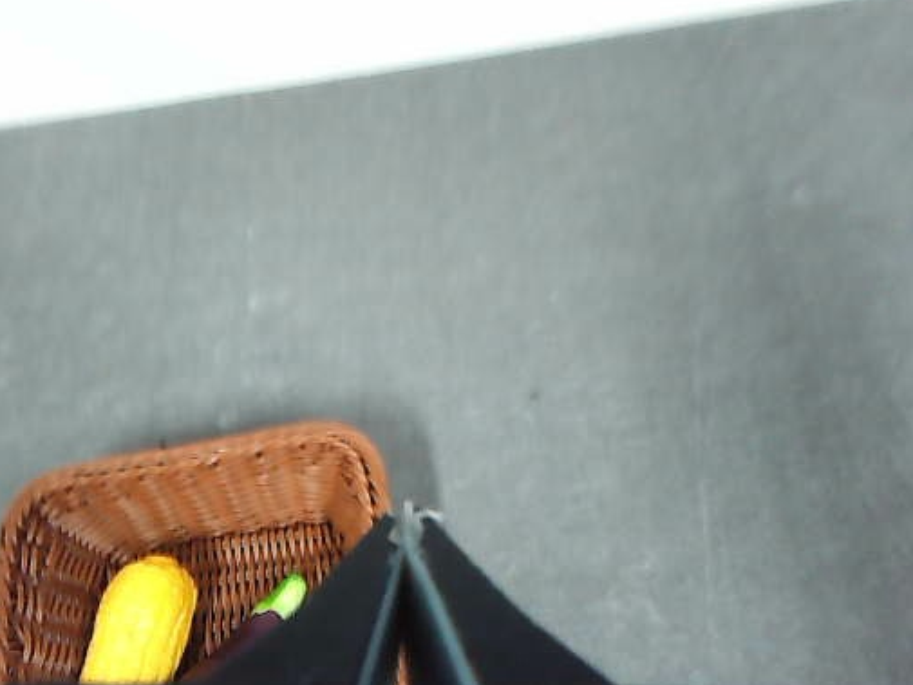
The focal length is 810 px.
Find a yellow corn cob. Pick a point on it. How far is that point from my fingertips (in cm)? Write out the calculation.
Where the fingertips would meet: pixel (413, 532), depth ≈ 13.4 cm
Yellow corn cob: pixel (149, 599), depth ≈ 38.4 cm
Ahead = object depth - fingertip depth = 38.4 - 13.4 = 25.0 cm
Right of the fingertips ≈ -12.4 cm
Down from the fingertips ≈ 7.9 cm
Total distance = √(ahead² + right² + down²) = √(25.0² + (-12.4)² + 7.9²) = 29.0 cm
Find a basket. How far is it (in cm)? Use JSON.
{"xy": [261, 505], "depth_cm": 43.1}
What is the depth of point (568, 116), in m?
0.565
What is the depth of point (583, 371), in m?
0.476
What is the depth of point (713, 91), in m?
0.562
